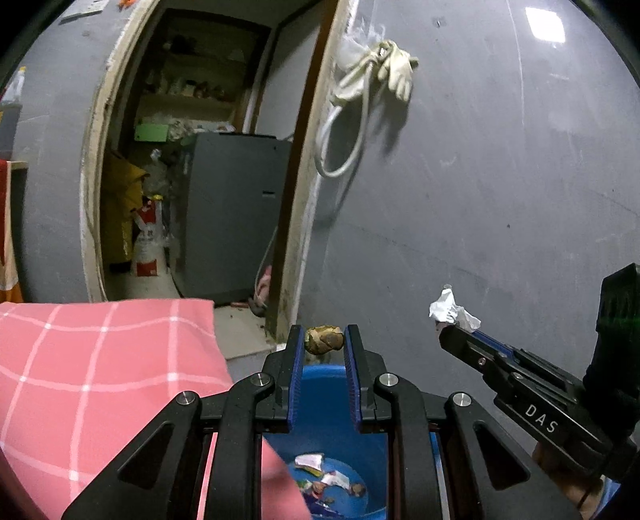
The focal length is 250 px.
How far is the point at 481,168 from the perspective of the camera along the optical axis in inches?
18.73

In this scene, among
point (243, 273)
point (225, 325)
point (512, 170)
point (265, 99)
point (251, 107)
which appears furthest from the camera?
point (251, 107)

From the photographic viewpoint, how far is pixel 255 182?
1.070 metres

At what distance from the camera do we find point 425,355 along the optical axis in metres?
0.642

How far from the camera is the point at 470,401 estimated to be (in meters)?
0.061

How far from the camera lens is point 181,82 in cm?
121.5

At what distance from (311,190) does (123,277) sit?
1.322 m

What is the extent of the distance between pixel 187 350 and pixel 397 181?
2.247 feet

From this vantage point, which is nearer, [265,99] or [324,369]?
[324,369]

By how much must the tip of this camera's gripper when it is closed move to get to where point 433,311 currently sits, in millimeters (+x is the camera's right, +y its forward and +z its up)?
(73, 16, 7)

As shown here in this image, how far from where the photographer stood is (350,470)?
403 mm

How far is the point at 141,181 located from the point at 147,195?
0.453 feet

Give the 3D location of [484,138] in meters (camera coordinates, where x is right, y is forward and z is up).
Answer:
(0.409, 0.450, 0.328)

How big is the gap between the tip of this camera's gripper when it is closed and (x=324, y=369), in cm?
27.5

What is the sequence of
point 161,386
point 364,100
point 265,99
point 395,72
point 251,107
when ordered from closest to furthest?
point 161,386
point 395,72
point 364,100
point 265,99
point 251,107

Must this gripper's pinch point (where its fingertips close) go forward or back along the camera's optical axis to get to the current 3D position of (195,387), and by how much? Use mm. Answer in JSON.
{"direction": "forward", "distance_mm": 49}

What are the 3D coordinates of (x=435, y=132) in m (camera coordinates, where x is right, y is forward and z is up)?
(0.317, 0.556, 0.382)

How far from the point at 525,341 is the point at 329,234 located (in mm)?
757

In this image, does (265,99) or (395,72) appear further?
(265,99)

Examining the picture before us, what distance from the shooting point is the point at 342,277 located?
2.955 feet

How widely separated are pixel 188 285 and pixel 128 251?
26.32 inches

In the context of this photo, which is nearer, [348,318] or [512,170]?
[512,170]

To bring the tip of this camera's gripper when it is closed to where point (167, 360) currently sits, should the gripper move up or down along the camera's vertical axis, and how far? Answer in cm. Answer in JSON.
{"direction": "down", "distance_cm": 5.6}

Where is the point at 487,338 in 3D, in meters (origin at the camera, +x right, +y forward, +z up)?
(0.117, 0.140, -0.049)

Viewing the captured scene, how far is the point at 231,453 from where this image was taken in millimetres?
46

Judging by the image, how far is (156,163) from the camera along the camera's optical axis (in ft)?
3.933

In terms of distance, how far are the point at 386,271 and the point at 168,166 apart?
1.416 metres
